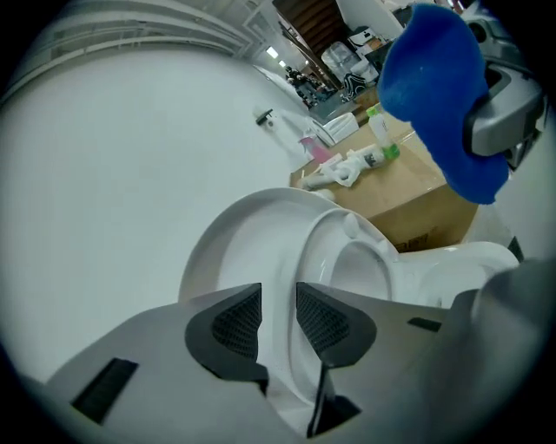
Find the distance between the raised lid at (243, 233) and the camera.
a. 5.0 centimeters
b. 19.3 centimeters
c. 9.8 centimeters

b. 19.3 centimeters

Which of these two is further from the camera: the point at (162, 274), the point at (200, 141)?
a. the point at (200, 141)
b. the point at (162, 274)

a. the point at (200, 141)

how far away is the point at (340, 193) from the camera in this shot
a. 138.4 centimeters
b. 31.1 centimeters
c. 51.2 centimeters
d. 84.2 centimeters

c. 51.2 centimeters

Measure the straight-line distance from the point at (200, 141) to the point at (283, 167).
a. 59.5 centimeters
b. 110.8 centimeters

a. 59.5 centimeters

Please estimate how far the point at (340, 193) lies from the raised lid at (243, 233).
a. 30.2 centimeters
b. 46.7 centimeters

b. 46.7 centimeters

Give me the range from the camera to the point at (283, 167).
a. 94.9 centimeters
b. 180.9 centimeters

a. 94.9 centimeters

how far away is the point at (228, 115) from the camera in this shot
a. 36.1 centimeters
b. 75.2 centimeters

b. 75.2 centimeters

